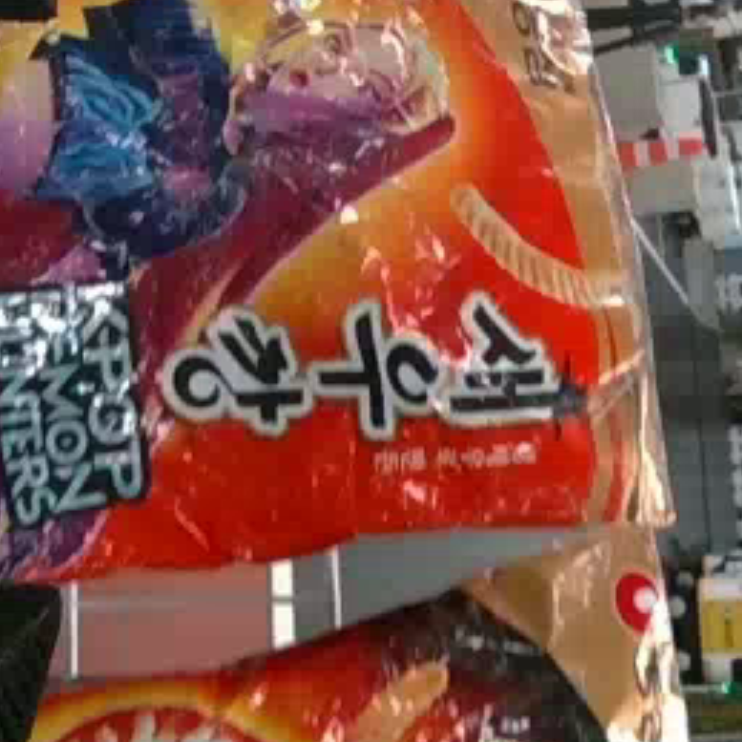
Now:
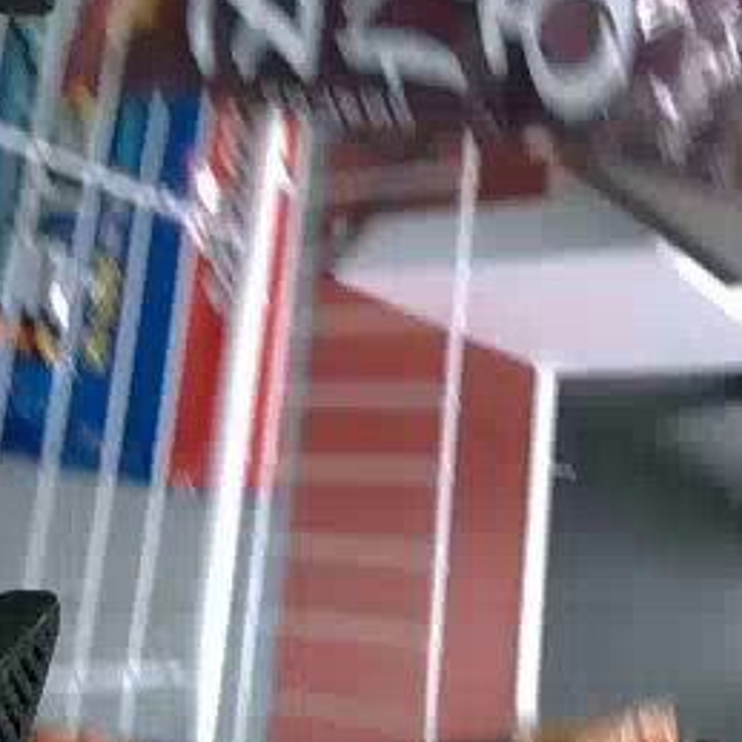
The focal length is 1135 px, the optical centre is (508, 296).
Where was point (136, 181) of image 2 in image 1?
out of view
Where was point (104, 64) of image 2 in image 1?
out of view
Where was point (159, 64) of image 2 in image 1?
out of view
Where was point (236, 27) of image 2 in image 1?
out of view
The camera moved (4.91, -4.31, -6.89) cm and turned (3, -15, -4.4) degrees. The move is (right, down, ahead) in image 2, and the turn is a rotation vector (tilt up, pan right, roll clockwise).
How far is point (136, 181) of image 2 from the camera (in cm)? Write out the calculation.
Same point in image 1: out of view, so can't triangulate
Depth by eye ~ 41.6 cm
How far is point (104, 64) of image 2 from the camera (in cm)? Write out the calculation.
Same point in image 1: out of view, so can't triangulate
Depth by eye ~ 40.5 cm
